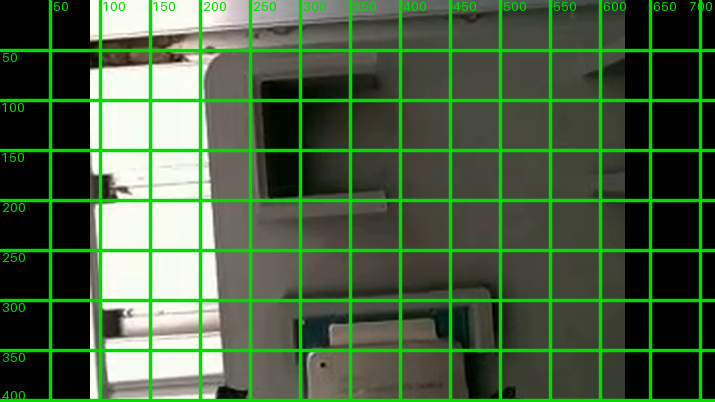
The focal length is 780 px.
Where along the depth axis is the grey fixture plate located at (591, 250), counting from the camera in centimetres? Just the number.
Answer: 22.4
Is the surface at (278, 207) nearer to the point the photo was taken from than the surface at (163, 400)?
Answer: yes
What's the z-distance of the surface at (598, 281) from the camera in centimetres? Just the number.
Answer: 22.5
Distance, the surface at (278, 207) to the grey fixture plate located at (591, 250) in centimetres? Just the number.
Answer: 9.6
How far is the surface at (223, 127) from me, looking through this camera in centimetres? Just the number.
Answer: 22.1
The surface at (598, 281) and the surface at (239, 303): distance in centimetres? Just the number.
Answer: 10.3
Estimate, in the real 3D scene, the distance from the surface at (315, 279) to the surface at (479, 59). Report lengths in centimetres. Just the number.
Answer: 7.9
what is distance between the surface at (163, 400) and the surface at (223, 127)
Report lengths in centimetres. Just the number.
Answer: 8.3
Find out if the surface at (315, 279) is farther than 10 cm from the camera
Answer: yes
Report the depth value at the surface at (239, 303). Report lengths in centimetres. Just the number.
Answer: 22.2
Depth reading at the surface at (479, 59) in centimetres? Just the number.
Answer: 22.2
